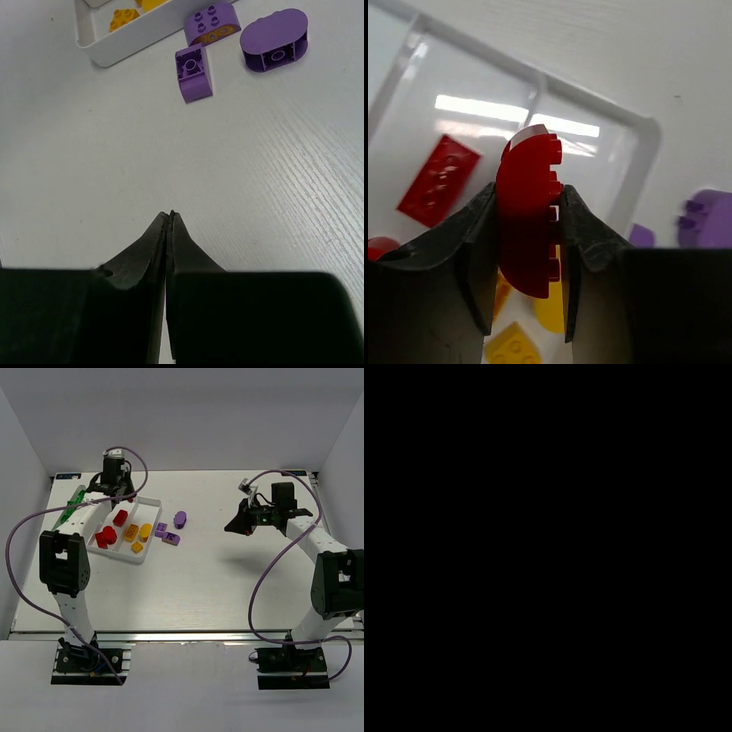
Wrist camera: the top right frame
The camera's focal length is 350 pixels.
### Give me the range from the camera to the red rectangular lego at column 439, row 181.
248 mm

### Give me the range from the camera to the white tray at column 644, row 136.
294 mm

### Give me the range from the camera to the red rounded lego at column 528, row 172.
124 mm

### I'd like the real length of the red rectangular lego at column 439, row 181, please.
63 mm

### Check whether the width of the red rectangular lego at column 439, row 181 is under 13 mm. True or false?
False

